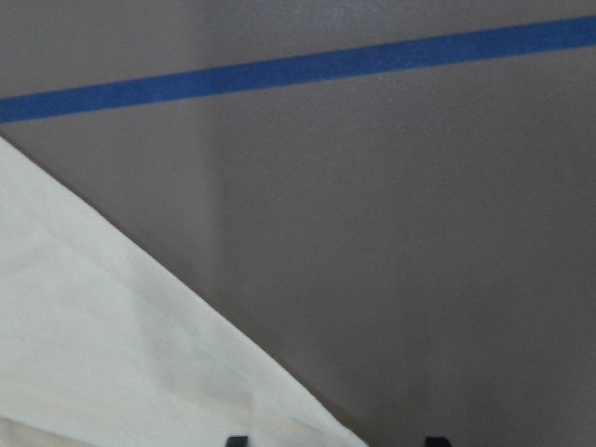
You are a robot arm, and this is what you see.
<question>the depth at point (526, 298), in inches?</question>
<answer>I'd say 6 inches.</answer>
<question>What's the depth to point (374, 311), in inches?</question>
<answer>The depth is 6 inches.</answer>
<question>Roughly how far is point (33, 120) from point (21, 332) in the actual scene, in inches?</question>
<answer>About 3 inches apart.</answer>
<question>What distance is point (21, 332) from the camera at, in inches?</question>
<answer>I'd say 7 inches.</answer>
<question>Camera-to-point (318, 32) range, in inches?</question>
<answer>The camera is 6 inches from point (318, 32).</answer>
<question>Point (136, 38): more than 5 inches from the lens or not?</question>
<answer>yes</answer>
<question>what is distance of point (425, 372) to the camera
I need it in inches.</question>
<answer>Estimated at 6 inches.</answer>
